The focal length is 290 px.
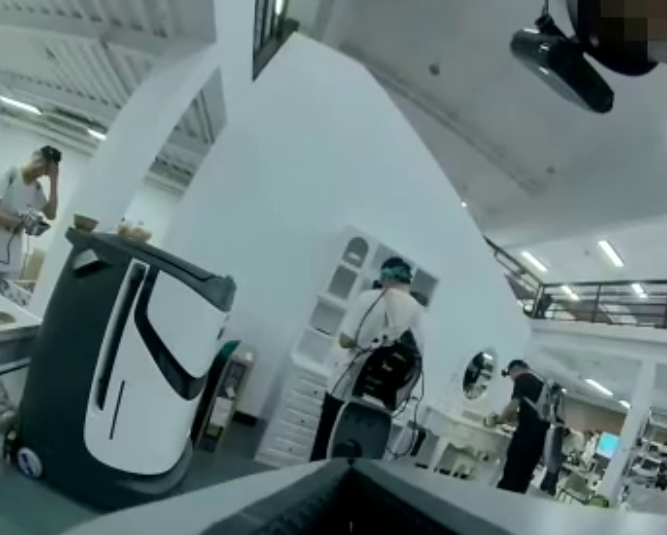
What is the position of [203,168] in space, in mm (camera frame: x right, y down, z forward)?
(-1068, -840, 2318)

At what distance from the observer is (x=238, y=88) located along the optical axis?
88.24 inches

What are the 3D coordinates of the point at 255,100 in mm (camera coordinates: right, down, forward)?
(-692, -1513, 2486)

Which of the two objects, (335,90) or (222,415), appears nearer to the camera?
(222,415)

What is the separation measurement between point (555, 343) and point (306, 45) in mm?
5638

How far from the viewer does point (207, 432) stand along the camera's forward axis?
58.82 inches

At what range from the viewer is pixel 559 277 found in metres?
6.973

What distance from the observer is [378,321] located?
143.9 cm

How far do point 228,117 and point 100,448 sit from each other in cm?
248.6

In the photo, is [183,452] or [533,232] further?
[533,232]

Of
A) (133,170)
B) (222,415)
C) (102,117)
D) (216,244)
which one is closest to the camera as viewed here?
(133,170)

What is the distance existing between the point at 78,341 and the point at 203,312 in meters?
0.463

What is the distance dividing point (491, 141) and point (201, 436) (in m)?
6.622

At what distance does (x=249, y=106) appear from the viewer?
2468 millimetres

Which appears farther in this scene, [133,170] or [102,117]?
[102,117]

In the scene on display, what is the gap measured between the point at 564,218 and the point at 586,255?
134.3 centimetres

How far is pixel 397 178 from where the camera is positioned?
2.686m

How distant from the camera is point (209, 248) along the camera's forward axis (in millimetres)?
2229

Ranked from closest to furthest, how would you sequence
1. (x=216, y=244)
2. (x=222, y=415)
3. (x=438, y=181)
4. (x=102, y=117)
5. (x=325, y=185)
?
1. (x=222, y=415)
2. (x=216, y=244)
3. (x=325, y=185)
4. (x=438, y=181)
5. (x=102, y=117)

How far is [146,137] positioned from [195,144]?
2353 mm

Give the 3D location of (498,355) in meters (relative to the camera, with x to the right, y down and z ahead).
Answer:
(1.841, 0.931, 2.871)

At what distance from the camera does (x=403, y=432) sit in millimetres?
2161

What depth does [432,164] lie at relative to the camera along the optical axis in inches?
111.99
